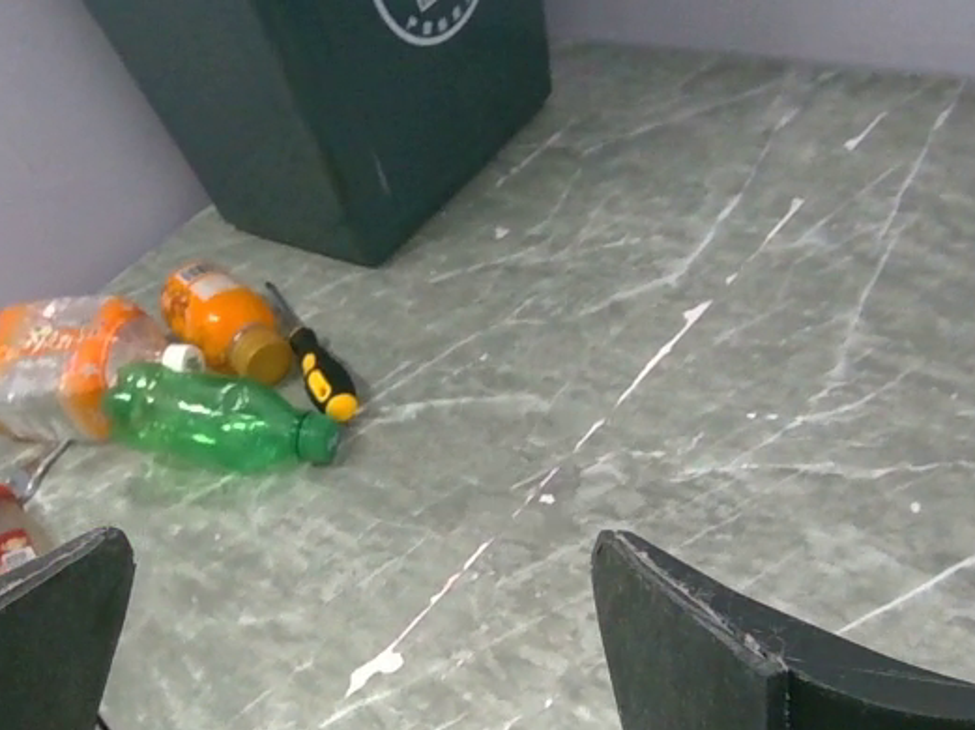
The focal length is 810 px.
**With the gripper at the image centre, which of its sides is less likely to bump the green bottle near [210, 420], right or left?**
Right.

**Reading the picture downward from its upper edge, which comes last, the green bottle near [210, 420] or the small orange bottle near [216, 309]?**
The green bottle.

